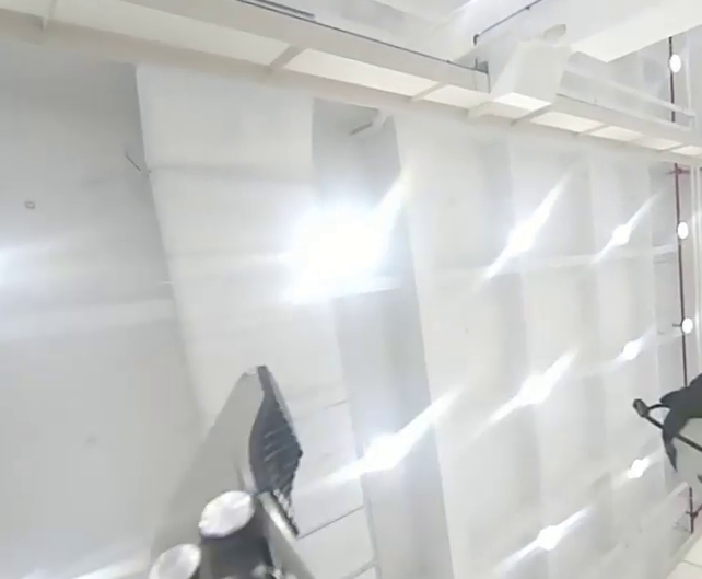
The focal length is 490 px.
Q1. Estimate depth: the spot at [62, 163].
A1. 3.30 m

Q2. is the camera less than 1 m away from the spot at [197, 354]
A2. Nope

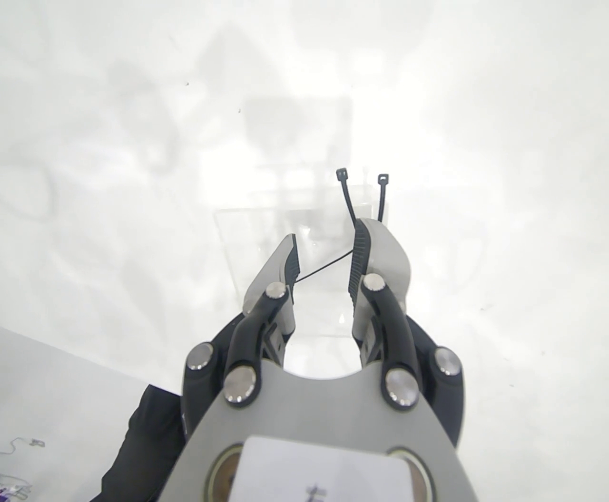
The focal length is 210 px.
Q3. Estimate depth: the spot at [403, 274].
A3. 0.09 m

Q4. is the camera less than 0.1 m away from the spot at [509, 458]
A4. Nope

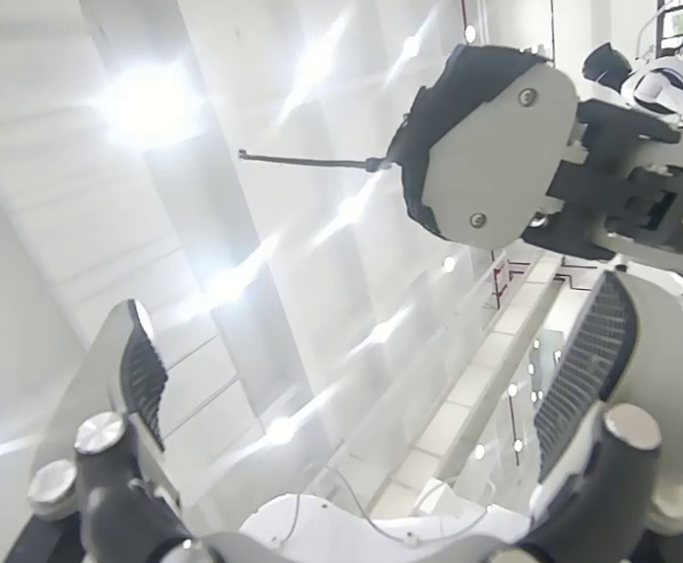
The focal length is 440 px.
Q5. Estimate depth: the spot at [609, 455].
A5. 0.07 m

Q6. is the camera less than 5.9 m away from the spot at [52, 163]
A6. Yep

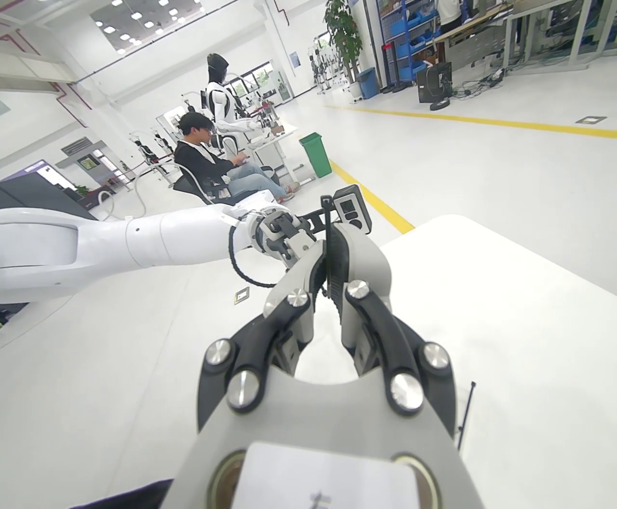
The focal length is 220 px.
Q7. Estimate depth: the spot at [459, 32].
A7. 2.88 m

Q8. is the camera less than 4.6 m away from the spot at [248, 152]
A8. Yep

